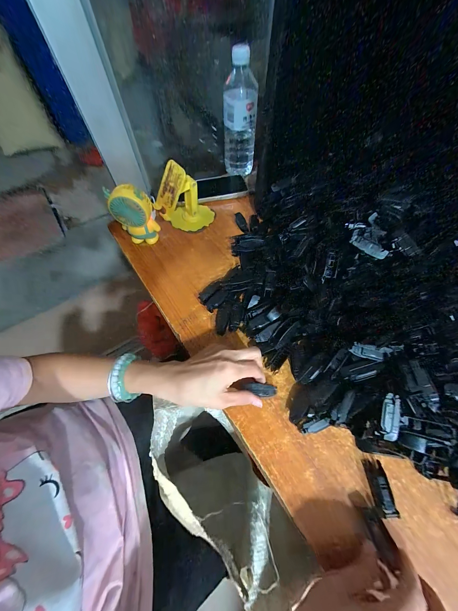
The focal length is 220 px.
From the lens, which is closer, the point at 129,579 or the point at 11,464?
the point at 11,464

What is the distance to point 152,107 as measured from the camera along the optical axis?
1.494ft

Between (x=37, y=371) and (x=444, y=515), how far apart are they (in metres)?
0.49

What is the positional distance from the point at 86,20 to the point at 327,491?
2.159 feet

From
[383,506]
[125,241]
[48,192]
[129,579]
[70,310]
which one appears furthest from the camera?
[48,192]

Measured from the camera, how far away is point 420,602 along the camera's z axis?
0.17 meters

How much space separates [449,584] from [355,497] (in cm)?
9.1

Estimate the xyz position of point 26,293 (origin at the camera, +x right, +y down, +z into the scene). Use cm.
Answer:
(-116.7, -7.2, 126.6)

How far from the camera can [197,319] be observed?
35.5 centimetres

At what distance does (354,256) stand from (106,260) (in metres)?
1.36

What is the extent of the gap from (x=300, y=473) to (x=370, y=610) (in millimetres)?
98

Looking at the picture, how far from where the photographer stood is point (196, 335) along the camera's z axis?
1.108 ft

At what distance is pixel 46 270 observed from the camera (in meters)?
1.31

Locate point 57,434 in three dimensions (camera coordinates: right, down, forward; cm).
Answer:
(-24.2, 18.3, 31.0)

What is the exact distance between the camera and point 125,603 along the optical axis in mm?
262

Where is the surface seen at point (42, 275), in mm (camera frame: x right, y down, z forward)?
(-1103, -178, 1299)

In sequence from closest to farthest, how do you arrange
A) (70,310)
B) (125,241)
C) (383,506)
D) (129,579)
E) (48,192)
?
(383,506), (129,579), (125,241), (70,310), (48,192)

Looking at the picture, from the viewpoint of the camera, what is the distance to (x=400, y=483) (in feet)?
0.82

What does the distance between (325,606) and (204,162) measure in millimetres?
821

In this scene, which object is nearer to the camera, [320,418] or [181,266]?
[320,418]

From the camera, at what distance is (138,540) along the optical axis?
11.59 inches

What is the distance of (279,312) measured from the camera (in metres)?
0.31

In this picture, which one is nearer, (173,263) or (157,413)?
(157,413)
